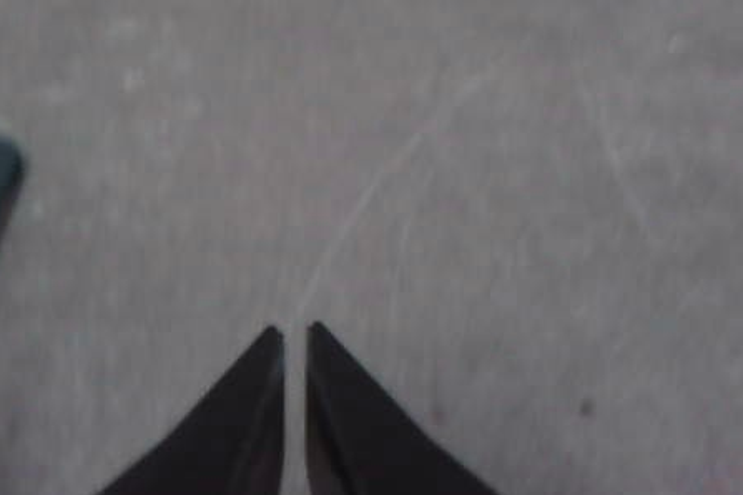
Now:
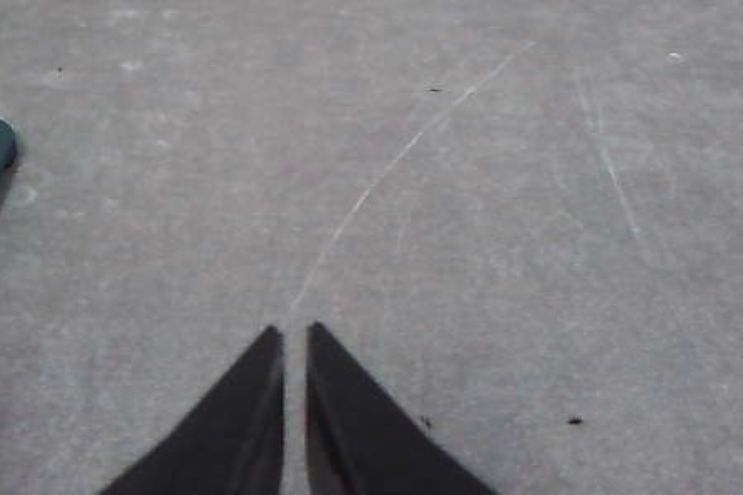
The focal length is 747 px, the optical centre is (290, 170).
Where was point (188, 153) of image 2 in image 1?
[191, 161]
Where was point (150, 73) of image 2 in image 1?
[151, 85]
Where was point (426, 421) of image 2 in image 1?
[436, 412]
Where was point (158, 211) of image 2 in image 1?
[164, 219]
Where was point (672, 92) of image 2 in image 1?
[673, 80]
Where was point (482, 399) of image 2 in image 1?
[493, 390]
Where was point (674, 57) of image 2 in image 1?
[674, 46]
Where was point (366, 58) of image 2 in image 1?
[365, 60]
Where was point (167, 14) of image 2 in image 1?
[166, 26]
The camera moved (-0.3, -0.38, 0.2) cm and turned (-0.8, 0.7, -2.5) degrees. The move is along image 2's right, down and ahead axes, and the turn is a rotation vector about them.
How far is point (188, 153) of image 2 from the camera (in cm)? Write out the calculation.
In image 1: (191, 161)
Lens distortion: small
Without the rotation = (191, 161) rotated by (0.8, -0.7, 2.5) degrees = (182, 146)
Disparity in y = 146 - 153 = -7 px, too small to triangulate
Depth ≈ 37.8 cm
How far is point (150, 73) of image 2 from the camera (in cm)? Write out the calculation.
In image 1: (151, 85)
Lens distortion: small
Without the rotation = (151, 85) rotated by (0.8, -0.7, 2.5) degrees = (145, 68)
Disparity in x = 145 - 150 = -5 px, too small to triangulate
Depth ≈ 44.7 cm
